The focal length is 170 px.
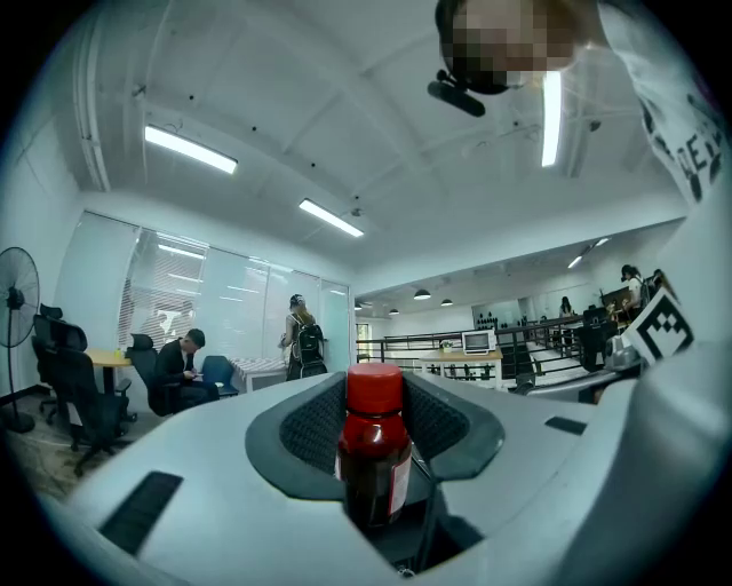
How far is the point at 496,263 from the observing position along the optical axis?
2.582 metres

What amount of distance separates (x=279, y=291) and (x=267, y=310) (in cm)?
41.7

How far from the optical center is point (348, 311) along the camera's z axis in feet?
13.548

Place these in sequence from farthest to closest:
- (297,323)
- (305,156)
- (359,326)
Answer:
(359,326) > (305,156) > (297,323)

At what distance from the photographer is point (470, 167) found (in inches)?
94.09

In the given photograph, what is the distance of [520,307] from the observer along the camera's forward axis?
392.7cm

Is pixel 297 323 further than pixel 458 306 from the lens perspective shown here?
No

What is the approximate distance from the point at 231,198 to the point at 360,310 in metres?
4.642

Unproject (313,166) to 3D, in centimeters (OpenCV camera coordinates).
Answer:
(-92.8, -205.0, 241.2)

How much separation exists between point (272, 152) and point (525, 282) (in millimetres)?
6235

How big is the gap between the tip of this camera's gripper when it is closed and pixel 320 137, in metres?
2.990

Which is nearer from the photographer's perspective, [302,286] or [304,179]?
[304,179]

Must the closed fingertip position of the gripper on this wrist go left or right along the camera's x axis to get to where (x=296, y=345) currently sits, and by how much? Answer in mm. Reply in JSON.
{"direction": "left", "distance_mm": 731}

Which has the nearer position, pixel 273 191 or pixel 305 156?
pixel 305 156

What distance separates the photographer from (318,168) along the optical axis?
97.02 inches

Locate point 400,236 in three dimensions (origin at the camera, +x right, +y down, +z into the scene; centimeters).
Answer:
(69.9, -124.2, 380.5)

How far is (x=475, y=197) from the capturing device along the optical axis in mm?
2863

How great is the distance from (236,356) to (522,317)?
6443 millimetres

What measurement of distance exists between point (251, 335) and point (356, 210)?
2473mm

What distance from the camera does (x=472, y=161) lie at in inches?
89.68

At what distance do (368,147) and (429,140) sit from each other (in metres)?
0.926

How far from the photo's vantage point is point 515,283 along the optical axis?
398.4 centimetres

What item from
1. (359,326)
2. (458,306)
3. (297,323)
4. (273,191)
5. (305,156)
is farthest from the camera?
(359,326)

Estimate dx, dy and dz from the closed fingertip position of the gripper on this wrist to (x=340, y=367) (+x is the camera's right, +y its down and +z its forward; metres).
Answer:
(-0.718, 1.782, 3.740)

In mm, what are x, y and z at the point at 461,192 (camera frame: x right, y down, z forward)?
(1832, -1969, 2962)

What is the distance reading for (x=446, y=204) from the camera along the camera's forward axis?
322.2 centimetres

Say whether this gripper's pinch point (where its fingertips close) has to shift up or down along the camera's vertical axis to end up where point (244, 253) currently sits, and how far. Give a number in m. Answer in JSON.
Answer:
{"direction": "up", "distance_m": 0.654}
